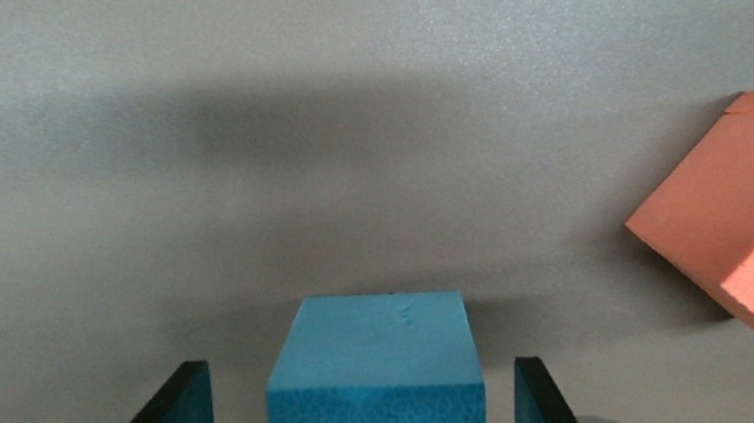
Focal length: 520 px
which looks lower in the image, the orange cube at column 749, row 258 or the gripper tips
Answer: the gripper tips
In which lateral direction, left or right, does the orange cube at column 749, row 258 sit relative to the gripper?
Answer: right
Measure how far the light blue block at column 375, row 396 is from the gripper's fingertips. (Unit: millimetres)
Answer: 34
